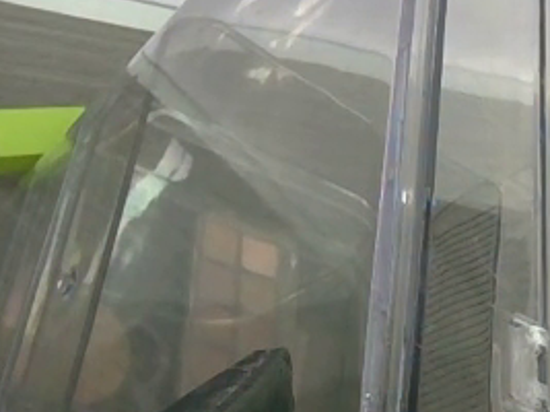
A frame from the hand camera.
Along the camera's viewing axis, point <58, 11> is 53.7 cm out.
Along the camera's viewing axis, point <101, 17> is 55.1 cm out.
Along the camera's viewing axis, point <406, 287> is 16.5 cm out.
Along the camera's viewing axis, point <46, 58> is 51.9 cm out.
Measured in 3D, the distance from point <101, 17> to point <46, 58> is 4.9 cm.
